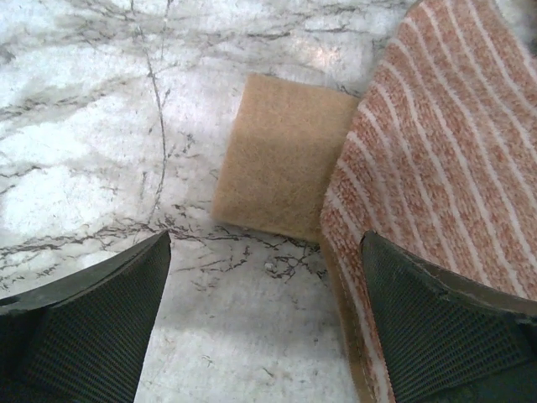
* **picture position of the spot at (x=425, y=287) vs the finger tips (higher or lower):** lower
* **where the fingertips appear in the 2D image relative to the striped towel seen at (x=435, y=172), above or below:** below
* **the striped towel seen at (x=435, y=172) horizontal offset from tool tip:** 4 inches to the right
